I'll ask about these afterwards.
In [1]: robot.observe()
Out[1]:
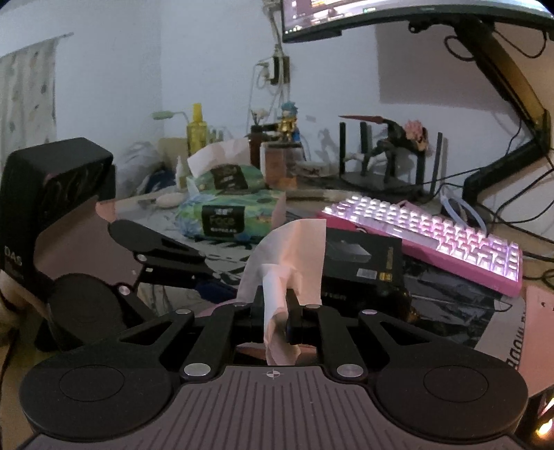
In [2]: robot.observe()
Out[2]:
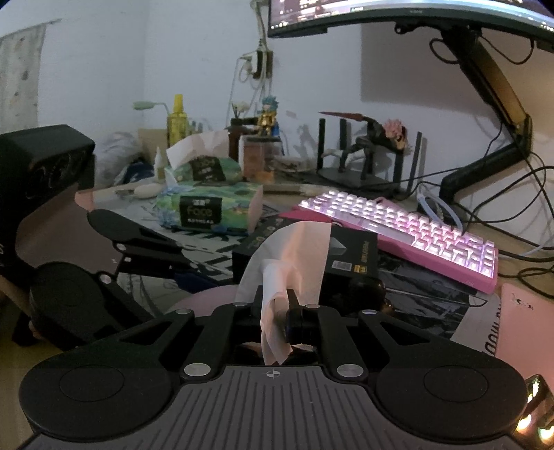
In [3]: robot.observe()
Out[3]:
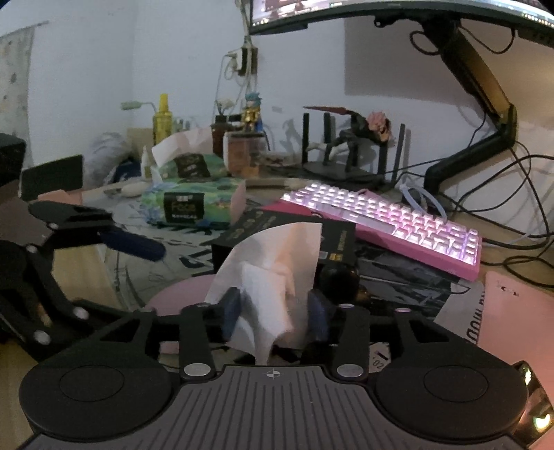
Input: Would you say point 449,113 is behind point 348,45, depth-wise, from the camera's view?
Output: no
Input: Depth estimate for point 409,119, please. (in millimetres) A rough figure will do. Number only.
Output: 496
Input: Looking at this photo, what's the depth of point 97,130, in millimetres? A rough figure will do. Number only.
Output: 1217
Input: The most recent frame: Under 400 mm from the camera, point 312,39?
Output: no
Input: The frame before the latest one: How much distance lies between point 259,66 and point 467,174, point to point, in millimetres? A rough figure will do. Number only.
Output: 748
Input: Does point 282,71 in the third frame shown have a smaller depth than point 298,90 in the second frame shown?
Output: yes
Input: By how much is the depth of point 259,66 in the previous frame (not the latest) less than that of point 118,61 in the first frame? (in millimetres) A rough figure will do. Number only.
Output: 693
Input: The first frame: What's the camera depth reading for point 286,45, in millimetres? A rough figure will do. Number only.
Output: 770
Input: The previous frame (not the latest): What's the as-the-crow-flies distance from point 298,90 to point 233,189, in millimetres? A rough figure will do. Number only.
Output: 585
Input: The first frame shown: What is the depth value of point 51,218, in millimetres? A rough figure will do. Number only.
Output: 104
